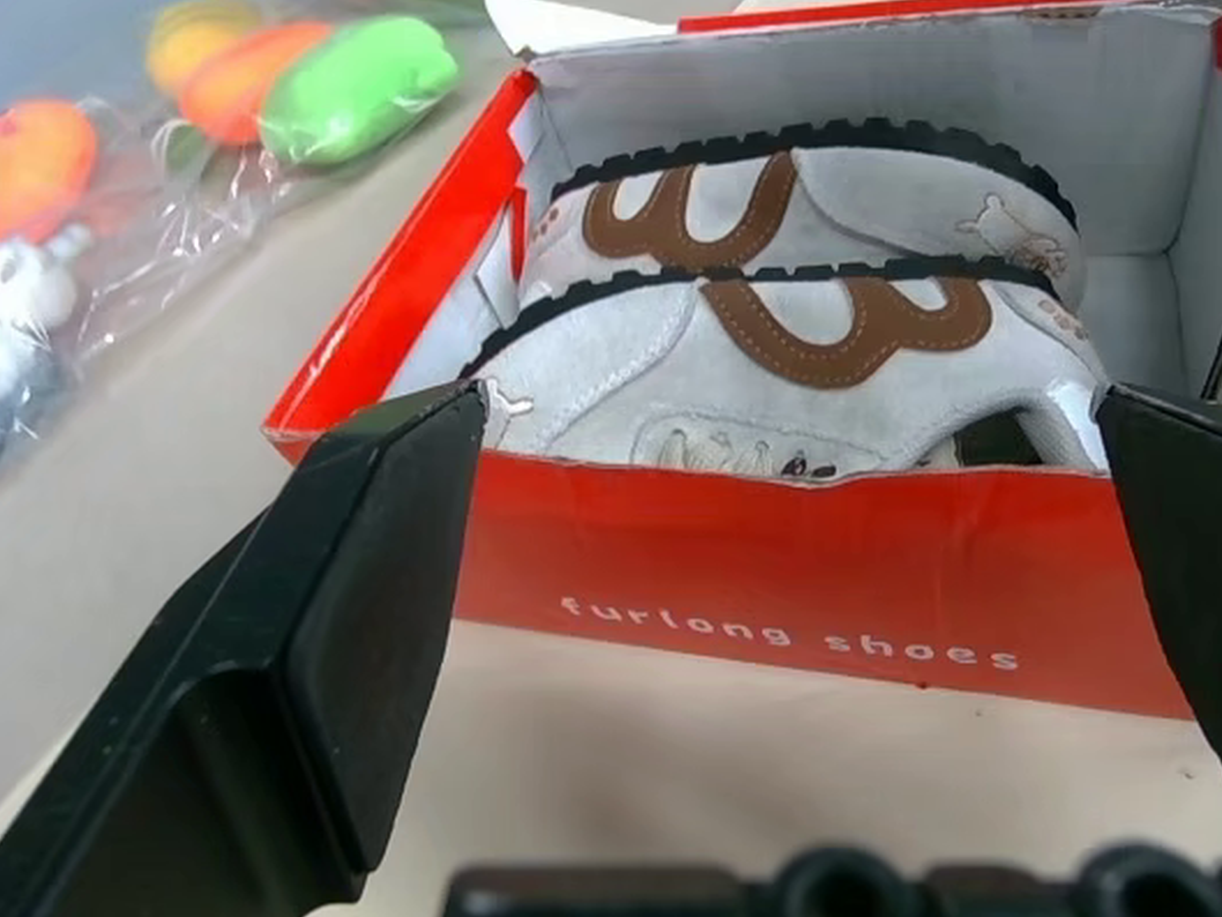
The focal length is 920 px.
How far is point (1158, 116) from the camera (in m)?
0.226
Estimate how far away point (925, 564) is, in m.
0.155
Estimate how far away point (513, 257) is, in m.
0.262
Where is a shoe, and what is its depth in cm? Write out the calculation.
Location: (874, 192)
Edge pixels: (546, 211), (1073, 215)
Apparent span = √((1073 - 546)² + (215 - 211)²) = 527 px
Actual span ≈ 13.6 cm
Depth = focal length × actual span / apparent span = 920 × 13.6 / 527 = 23.7 cm
